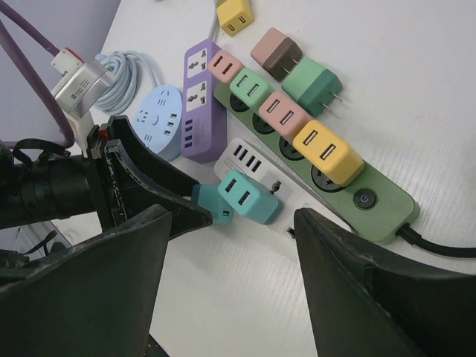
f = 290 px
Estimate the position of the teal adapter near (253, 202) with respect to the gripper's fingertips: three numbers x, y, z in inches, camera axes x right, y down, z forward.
(0.6, 0.1, 3.1)
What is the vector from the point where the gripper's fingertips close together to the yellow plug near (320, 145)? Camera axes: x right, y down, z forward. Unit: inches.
(2.4, -1.6, 2.2)
